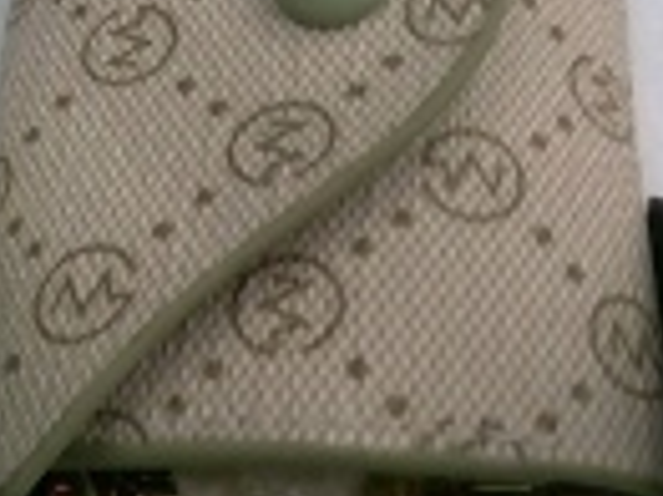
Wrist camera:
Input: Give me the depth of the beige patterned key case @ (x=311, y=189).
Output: Maybe 0.082 metres.
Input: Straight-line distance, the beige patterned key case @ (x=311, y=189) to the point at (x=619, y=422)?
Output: About 0.028 metres apart.
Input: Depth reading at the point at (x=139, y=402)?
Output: 0.077 metres from the camera.
